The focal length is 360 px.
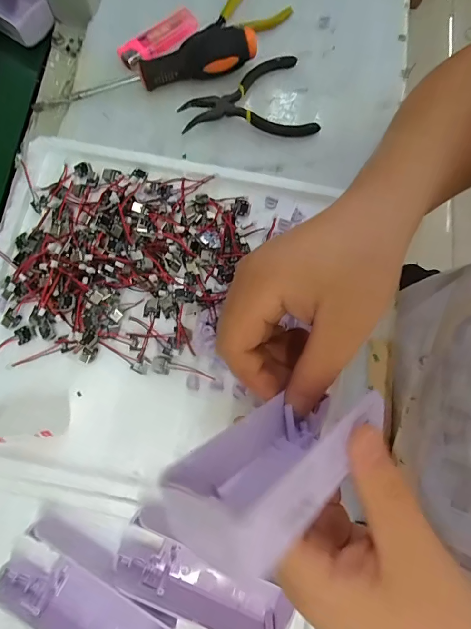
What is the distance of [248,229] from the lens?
0.288 metres

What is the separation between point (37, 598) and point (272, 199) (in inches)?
12.54

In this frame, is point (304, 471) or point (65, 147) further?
point (65, 147)

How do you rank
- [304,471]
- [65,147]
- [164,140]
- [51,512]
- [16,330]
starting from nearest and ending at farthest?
[304,471] < [51,512] < [16,330] < [65,147] < [164,140]

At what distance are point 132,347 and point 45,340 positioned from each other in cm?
6.4

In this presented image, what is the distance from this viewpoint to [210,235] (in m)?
0.278

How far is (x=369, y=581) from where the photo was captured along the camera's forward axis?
0.144m

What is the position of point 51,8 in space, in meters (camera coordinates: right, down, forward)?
(-0.173, -0.286, 0.340)

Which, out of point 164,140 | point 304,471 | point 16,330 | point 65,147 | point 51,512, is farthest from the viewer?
point 164,140

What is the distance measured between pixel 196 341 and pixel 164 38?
283mm

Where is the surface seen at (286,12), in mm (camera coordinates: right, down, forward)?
(48, -285, 342)

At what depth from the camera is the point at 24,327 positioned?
269 mm

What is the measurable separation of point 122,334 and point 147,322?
0.020 m

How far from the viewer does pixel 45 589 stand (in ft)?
0.760

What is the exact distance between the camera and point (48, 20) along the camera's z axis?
0.342m

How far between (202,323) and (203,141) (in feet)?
0.550

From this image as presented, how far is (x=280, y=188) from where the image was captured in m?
0.291

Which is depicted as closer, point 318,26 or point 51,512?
point 51,512

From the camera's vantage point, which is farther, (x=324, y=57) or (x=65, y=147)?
(x=324, y=57)

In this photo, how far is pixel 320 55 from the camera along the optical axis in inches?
13.62

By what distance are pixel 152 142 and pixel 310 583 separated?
0.336 m

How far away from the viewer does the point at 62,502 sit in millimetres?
240

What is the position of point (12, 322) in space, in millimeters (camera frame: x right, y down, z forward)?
(-166, 6, 270)
